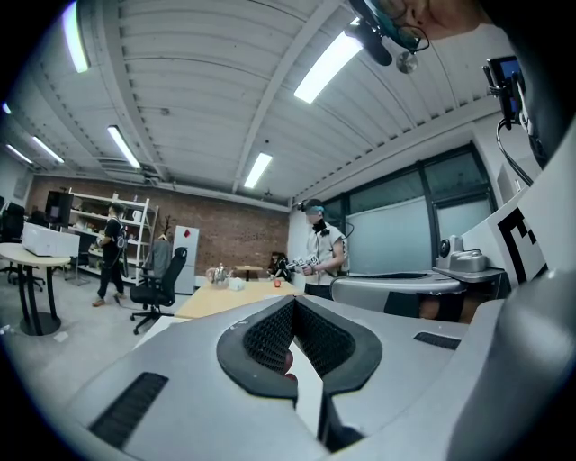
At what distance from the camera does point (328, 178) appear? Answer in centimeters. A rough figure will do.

From where the picture was taken, point (328, 178) is about 284 centimeters away.

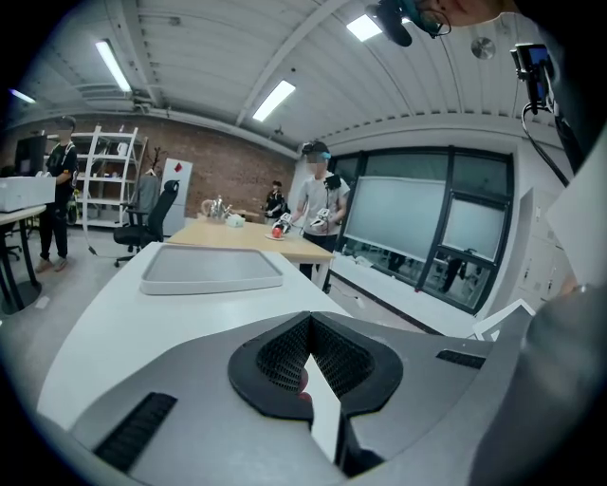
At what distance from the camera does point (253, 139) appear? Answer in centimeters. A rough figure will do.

From where the picture was taken, point (253, 139) is about 283 centimeters away.

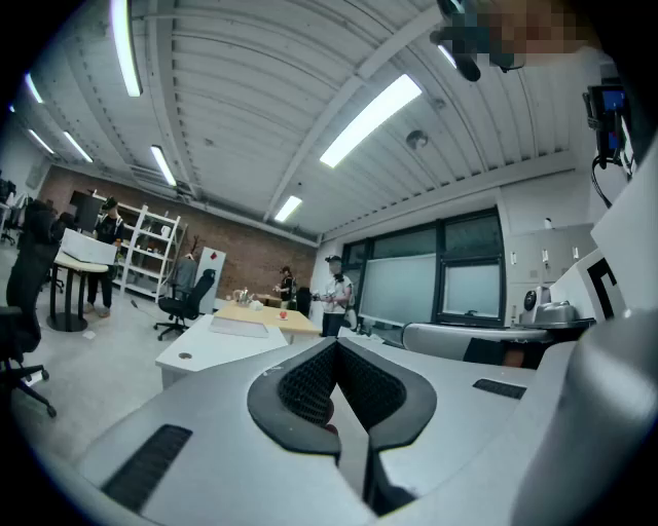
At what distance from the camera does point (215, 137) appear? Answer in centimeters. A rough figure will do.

From where the picture was taken, point (215, 137) is about 153 centimeters away.

